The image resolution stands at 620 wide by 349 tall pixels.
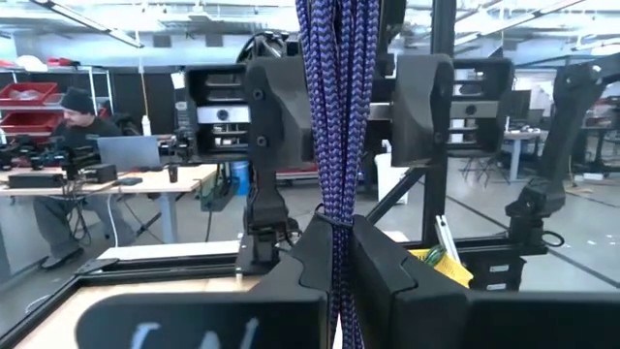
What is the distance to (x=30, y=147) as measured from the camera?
82.40 inches

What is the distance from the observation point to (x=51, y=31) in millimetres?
4292

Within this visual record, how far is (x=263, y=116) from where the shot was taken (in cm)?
16.7

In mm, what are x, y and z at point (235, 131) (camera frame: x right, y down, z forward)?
(-45, -27, 185)

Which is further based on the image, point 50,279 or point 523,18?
point 523,18

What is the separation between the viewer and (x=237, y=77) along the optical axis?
0.579ft

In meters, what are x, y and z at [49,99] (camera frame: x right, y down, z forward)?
(-3.489, -1.037, 4.123)

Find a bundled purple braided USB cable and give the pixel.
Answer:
[335,115]

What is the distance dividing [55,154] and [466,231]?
3.175 meters

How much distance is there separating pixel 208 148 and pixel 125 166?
232.2cm

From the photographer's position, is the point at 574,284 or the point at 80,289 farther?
the point at 574,284

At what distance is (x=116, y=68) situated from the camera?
437.7 centimetres

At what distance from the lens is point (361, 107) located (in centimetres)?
9.0

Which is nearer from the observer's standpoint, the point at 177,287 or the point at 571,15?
the point at 177,287

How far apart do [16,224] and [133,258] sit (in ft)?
10.114

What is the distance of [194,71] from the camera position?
17.4 centimetres

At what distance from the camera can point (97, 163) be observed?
2117mm

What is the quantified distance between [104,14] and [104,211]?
3.661 metres
